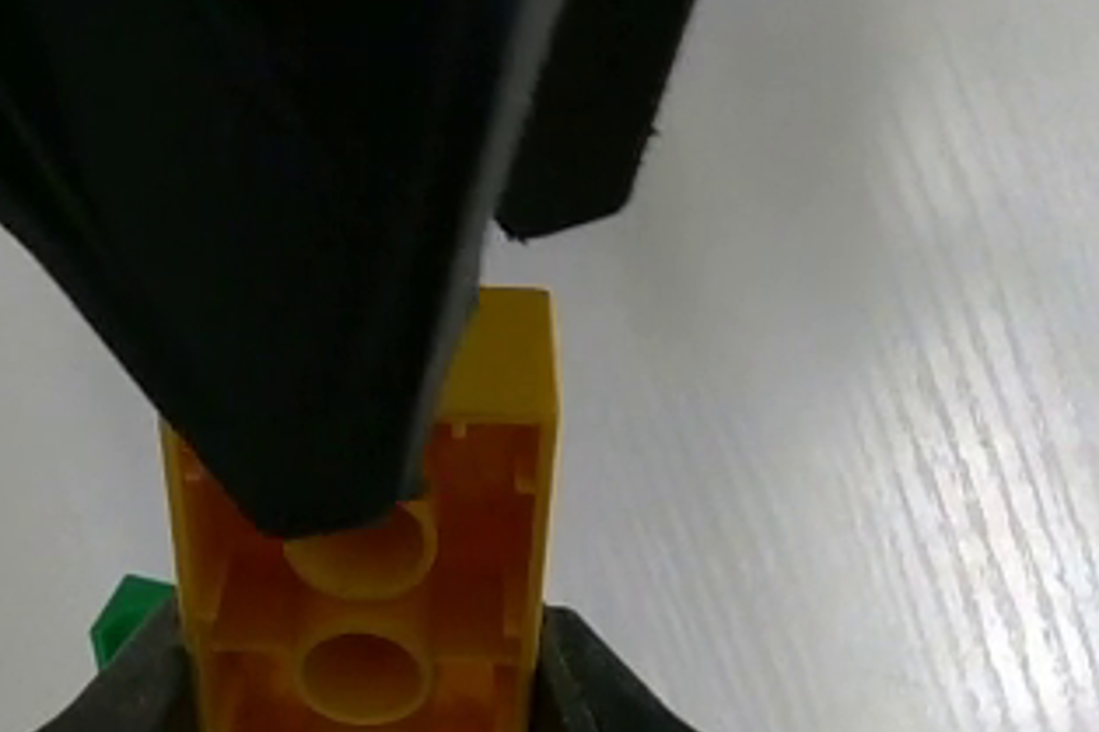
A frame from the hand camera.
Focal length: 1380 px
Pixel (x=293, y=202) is 19.0 cm above the table.
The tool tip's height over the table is 13.2 cm.
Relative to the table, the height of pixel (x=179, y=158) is 19.0 cm.
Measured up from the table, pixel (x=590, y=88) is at 13.7 cm.
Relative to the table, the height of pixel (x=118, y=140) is 19.0 cm.
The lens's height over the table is 26.7 cm.
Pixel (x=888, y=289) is 0.0 cm above the table.
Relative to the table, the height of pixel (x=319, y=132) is 19.3 cm.
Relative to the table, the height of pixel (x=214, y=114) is 19.2 cm.
